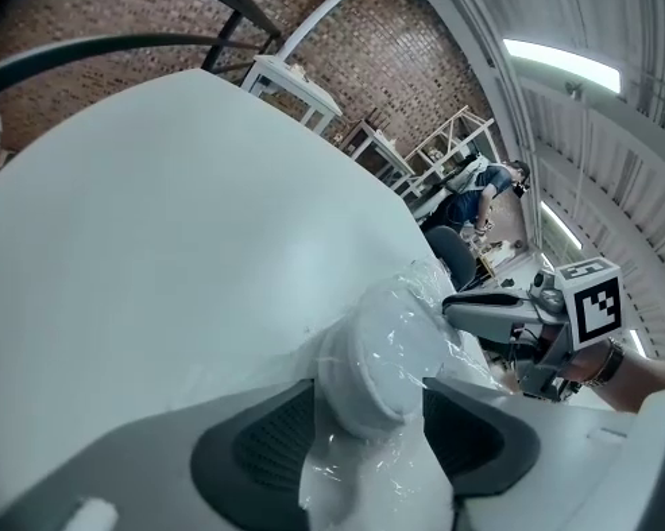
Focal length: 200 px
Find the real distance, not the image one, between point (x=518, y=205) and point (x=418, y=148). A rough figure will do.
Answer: about 3573 millimetres
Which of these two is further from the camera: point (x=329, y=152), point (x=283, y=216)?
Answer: point (x=329, y=152)
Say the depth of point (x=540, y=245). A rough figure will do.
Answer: about 3955 millimetres
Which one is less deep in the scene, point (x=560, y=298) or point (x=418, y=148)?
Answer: point (x=560, y=298)
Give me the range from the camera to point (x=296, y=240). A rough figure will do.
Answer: about 185 millimetres
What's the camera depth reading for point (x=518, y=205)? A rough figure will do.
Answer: about 3803 millimetres
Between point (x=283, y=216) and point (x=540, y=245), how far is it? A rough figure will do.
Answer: about 6929 millimetres
